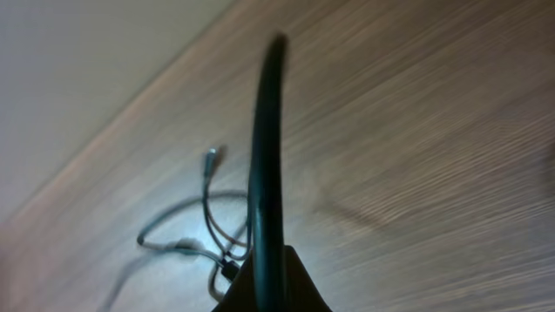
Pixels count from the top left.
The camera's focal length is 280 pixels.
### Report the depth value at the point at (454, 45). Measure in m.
Approx. 0.296 m.

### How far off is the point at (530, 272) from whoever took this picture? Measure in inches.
Approx. 9.9 in.

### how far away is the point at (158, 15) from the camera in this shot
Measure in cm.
Approx. 40.3 cm.

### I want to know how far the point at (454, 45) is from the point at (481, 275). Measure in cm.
Approx. 23.1 cm.

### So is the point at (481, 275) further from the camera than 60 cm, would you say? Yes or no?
No.

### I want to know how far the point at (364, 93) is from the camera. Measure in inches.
Approx. 13.1 in.

